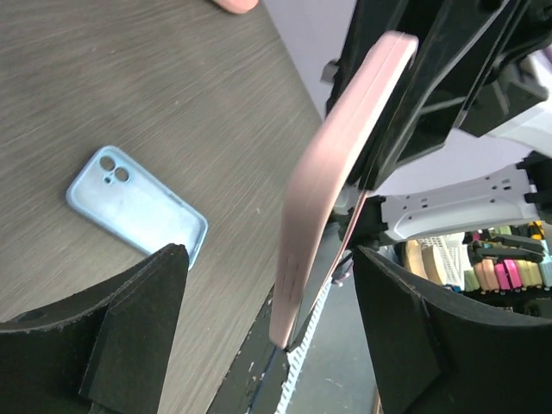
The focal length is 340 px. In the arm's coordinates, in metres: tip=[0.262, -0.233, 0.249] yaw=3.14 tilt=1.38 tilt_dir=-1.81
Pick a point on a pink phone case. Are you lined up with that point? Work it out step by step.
Pink phone case: at (321, 172)
Going straight down, the gripper lands at: (60, 296)
Gap right in the image ~ -0.050 m (measured parallel to the ground, though from here the point appears right of the landing spot)
Gap up in the image ~ -0.002 m
Image right, in the arm's axes = (cos(yaw), sin(yaw)) = (cos(3.14), sin(3.14)) = (-1.000, 0.002)
Image up, in the arm's axes = (-sin(yaw), cos(yaw)) = (-0.002, -1.000)
Move = gap right * image right + gap up * image up = -0.050 * (-1.000, 0.002) + (-0.002) * (-0.002, -1.000) = (0.050, 0.002) m
Goal = tip + move = (0.262, -0.233) + (0.050, 0.002) = (0.312, -0.231) m
Distance to move = sqrt(0.050**2 + 0.002**2) = 0.050 m
Lined up (within 0.02 m)? 0.050 >= 0.02, so no
